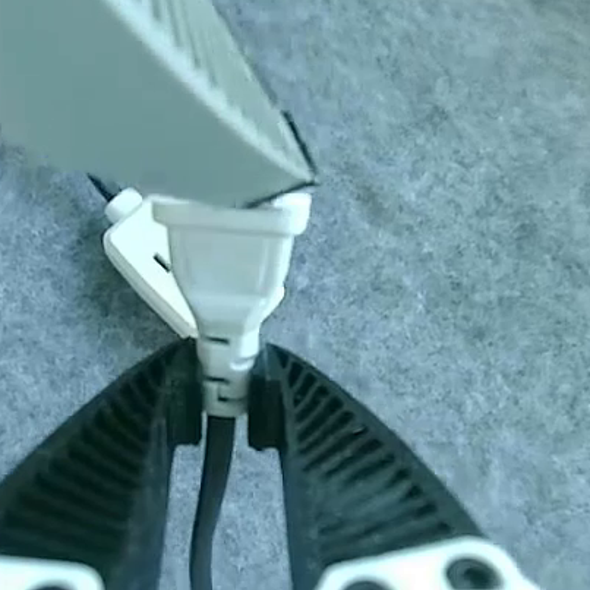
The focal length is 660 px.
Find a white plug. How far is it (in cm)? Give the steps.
Position in the image: (136, 239)
Edge pixels: (120, 193), (159, 317)
Span in the image = sqrt((159 - 120)^2 + (317 - 193)^2) = 130 px
Real span ≈ 3.9 cm
Distance from the camera = focal length * real span / span in the image = 660 * 3.9 / 130 = 19.8 cm
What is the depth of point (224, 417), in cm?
12.2
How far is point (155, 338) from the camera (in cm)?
19.7
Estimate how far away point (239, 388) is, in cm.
12.1
